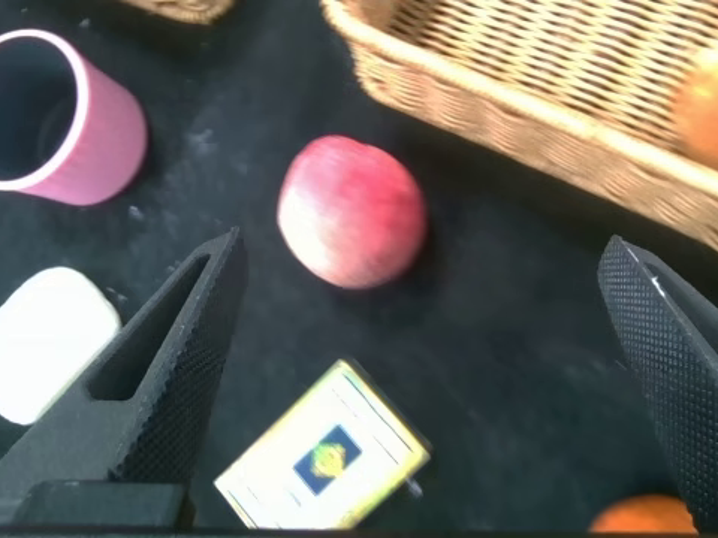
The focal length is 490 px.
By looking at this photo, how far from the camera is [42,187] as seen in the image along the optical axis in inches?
10.56

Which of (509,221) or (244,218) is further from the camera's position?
(244,218)

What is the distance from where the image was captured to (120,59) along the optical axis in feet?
1.050

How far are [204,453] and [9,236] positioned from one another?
19.1cm

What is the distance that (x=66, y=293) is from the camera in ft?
0.975

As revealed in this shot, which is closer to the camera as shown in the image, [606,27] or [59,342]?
[606,27]

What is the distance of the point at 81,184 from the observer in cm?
28.1

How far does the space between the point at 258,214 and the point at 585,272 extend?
0.604 ft

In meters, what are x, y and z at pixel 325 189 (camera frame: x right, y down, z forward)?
(-0.014, -0.035, 0.216)

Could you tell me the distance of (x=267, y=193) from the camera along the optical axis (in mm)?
289

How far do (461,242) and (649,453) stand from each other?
138mm

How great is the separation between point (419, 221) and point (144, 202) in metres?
0.179

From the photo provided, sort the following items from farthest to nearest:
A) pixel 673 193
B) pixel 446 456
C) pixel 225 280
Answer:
1. pixel 446 456
2. pixel 673 193
3. pixel 225 280

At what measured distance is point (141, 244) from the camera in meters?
0.304

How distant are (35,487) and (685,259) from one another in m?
0.266

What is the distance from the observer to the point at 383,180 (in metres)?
0.218

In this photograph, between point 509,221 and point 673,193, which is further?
point 509,221

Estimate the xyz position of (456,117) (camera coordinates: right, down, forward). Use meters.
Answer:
(0.050, -0.077, 0.243)

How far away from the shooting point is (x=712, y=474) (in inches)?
3.06

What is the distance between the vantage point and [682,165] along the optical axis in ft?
0.565

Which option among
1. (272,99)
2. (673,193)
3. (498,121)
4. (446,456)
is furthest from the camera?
(272,99)

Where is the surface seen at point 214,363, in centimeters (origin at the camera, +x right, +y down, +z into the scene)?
(-3.1, 2.0, 10.5)

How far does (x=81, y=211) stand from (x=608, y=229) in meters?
0.311
